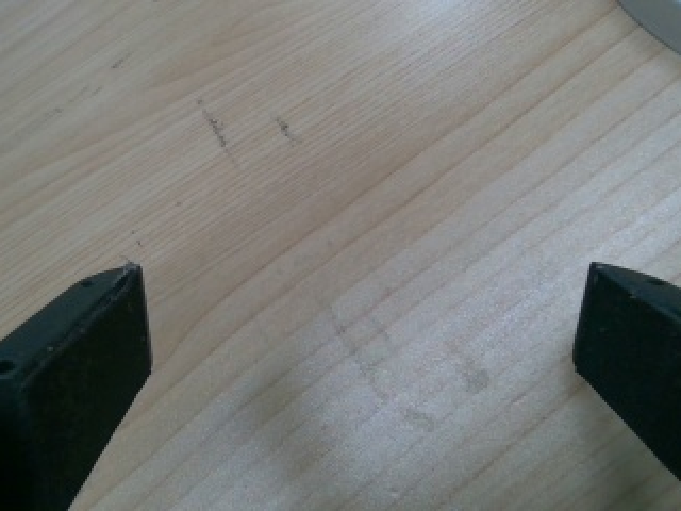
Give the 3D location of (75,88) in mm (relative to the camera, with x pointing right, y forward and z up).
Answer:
(-117, 195, 74)

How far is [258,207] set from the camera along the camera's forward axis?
0.144 m

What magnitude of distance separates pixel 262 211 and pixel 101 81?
0.367ft

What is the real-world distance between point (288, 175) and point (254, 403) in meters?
0.070

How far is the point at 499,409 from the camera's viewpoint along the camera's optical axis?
0.348 ft

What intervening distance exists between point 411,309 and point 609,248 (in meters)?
0.050

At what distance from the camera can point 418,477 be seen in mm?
104

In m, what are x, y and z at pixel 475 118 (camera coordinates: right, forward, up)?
(0.040, 0.140, 0.041)

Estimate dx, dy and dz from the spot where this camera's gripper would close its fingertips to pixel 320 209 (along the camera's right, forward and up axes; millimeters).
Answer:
(-9, 26, 20)

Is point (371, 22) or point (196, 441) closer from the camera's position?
point (196, 441)

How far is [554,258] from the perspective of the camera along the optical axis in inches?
4.62

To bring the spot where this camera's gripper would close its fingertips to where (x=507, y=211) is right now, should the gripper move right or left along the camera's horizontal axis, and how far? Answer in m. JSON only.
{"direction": "right", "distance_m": 0.041}

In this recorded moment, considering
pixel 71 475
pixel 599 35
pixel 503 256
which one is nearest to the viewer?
pixel 71 475

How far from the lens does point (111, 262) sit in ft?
0.489

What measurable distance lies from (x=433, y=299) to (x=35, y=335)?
0.088 metres

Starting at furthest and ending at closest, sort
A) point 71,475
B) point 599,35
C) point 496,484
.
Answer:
point 599,35, point 496,484, point 71,475

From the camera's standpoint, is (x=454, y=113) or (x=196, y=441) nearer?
(x=196, y=441)

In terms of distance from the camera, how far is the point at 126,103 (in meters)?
0.182

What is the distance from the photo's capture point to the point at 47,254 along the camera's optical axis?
15.8 centimetres

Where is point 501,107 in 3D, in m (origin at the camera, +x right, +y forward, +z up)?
(0.047, 0.139, 0.044)

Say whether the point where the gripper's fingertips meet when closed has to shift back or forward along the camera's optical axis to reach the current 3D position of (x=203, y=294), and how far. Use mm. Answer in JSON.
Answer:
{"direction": "forward", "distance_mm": 23}

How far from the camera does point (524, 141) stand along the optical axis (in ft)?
0.435

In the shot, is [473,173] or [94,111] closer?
[473,173]

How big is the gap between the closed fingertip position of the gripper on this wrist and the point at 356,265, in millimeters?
16

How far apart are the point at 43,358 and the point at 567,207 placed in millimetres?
120

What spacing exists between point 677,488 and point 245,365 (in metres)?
0.097

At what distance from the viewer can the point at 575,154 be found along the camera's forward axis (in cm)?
12.8
